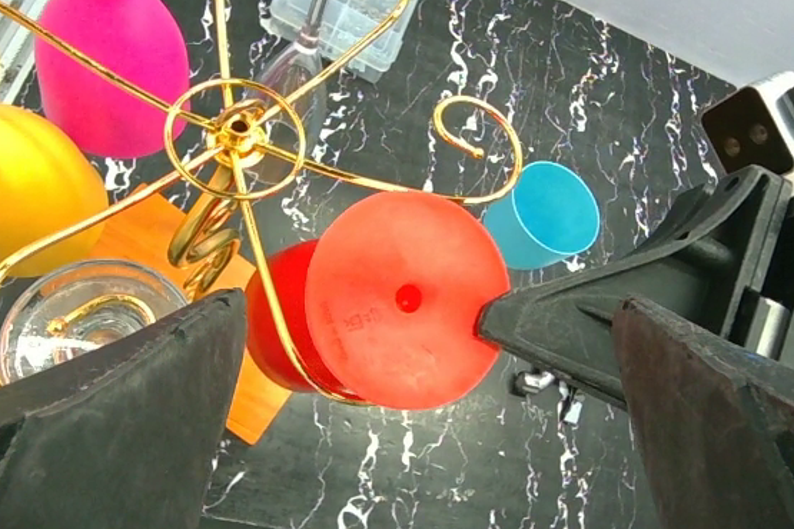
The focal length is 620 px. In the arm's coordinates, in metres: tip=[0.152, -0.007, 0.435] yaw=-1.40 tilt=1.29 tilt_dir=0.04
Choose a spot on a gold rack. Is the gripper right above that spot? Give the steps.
Gold rack: pixel (209, 216)
Going straight down, the gripper lands at: (351, 353)
Error right in the picture ~ -0.047 m
Error up in the picture ~ 0.081 m
Picture right, in the arm's axes = (cos(yaw), sin(yaw)) = (cos(-1.40), sin(-1.40)) = (0.170, -0.985)
Picture up, in the arm's axes = (-sin(yaw), cos(yaw)) = (0.985, 0.170)
Move = error right * picture right + error up * picture up = -0.047 * (0.170, -0.985) + 0.081 * (0.985, 0.170) = (0.072, 0.060) m
Goal = tip + move = (0.152, -0.007) + (0.072, 0.060) = (0.224, 0.053) m
Length of the move = sqrt(0.072**2 + 0.060**2) = 0.094 m
Lined up (within 0.02 m)? 0.094 >= 0.02, so no
